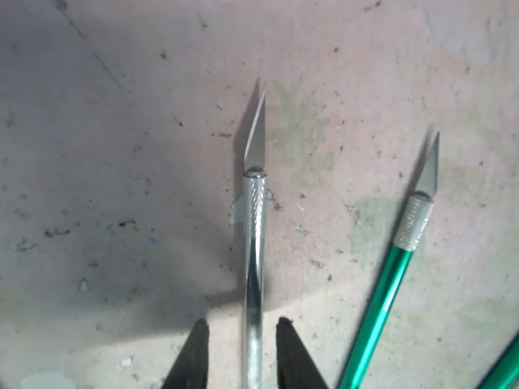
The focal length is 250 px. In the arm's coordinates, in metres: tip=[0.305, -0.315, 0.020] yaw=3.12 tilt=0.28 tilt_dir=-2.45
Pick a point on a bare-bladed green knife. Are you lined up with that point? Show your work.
Bare-bladed green knife: at (393, 281)
Spot straight below the gripper: (241, 317)
Offset right in the picture ≈ 0.062 m
Offset up in the picture ≈ 0.008 m
Picture right, in the arm's axes = (cos(yaw), sin(yaw)) = (cos(3.12), sin(3.12)) = (-1.000, 0.022)
Picture up, in the arm's axes = (-sin(yaw), cos(yaw)) = (-0.022, -1.000)
Move = offset right × picture right + offset up × picture up = 0.062 × (-1.000, 0.022) + 0.008 × (-0.022, -1.000) = (-0.062, -0.007) m
New position = tip + move = (0.305, -0.315) + (-0.062, -0.007) = (0.243, -0.322) m
Length of the move = √((-0.062)² + (-0.007)²) = 0.062 m
Lined up (within 0.02 m)? 0.062 ≥ 0.02, so no
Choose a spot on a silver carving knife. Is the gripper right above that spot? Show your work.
Silver carving knife: at (254, 251)
Spot straight below the gripper: (241, 317)
Offset right in the picture ≈ 0.004 m
Offset up in the picture ≈ 0.026 m
Picture right, in the arm's axes = (cos(yaw), sin(yaw)) = (cos(3.12), sin(3.12)) = (-1.000, 0.022)
Picture up, in the arm's axes = (-sin(yaw), cos(yaw)) = (-0.022, -1.000)
Move = offset right × picture right + offset up × picture up = 0.004 × (-1.000, 0.022) + 0.026 × (-0.022, -1.000) = (-0.005, -0.026) m
New position = tip + move = (0.305, -0.315) + (-0.005, -0.026) = (0.300, -0.341) m
Length of the move = √((-0.005)² + (-0.026)²) = 0.026 m
Lined up (within 0.02 m)? 0.026 ≥ 0.02, so no
